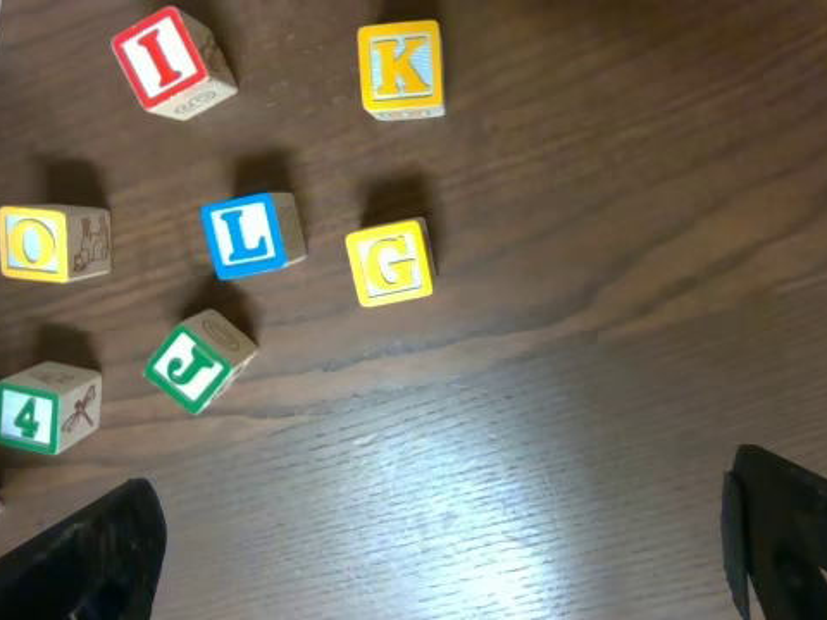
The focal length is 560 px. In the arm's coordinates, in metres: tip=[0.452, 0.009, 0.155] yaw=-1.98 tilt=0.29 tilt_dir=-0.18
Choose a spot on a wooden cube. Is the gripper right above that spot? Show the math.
Wooden cube: pixel (178, 71)
Spot straight below the gripper: (453, 332)
Gap right in the picture ~ -0.104 m
Gap up in the picture ~ 0.106 m
Picture right, in the arm's axes = (cos(yaw), sin(yaw)) = (cos(-1.98), sin(-1.98)) = (-0.398, -0.917)
Picture up, in the arm's axes = (-sin(yaw), cos(yaw)) = (0.917, -0.398)
Move = gap right * picture right + gap up * picture up = -0.104 * (-0.398, -0.917) + 0.106 * (0.917, -0.398) = (0.139, 0.053) m
Goal = tip + move = (0.452, 0.009) + (0.139, 0.053) = (0.591, 0.062) m
Distance to move = sqrt(0.139**2 + 0.053**2) = 0.149 m
Lined up (within 0.02 m)? 0.149 >= 0.02, so no
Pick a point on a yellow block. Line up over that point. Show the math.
Yellow block: pixel (388, 248)
Spot straight below the gripper: (453, 332)
Gap right in the picture ~ -0.024 m
Gap up in the picture ~ 0.038 m
Picture right, in the arm's axes = (cos(yaw), sin(yaw)) = (cos(-1.98), sin(-1.98)) = (-0.398, -0.917)
Picture up, in the arm's axes = (-sin(yaw), cos(yaw)) = (0.917, -0.398)
Move = gap right * picture right + gap up * picture up = -0.024 * (-0.398, -0.917) + 0.038 * (0.917, -0.398) = (0.044, 0.007) m
Goal = tip + move = (0.452, 0.009) + (0.044, 0.007) = (0.496, 0.016) m
Distance to move = sqrt(0.044**2 + 0.007**2) = 0.045 m
Already lined up (within 0.02 m)? 0.045 >= 0.02, so no
